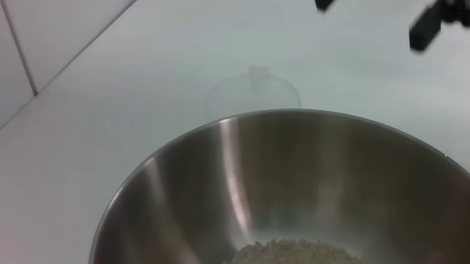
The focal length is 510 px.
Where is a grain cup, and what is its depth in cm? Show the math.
Position in the image: (253, 92)
Endpoints: (206, 98), (292, 85)
Apparent span = sqrt((292 - 206)^2 + (98 - 85)^2) = 87 px
Real span: about 8.6 cm
Depth = focal length * real span / apparent span = 510 * 8.6 / 87 = 50.4 cm
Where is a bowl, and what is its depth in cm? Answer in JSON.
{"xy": [238, 176], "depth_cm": 35.3}
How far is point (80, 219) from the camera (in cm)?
39.8
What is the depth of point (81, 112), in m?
0.495
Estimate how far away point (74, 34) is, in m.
0.554
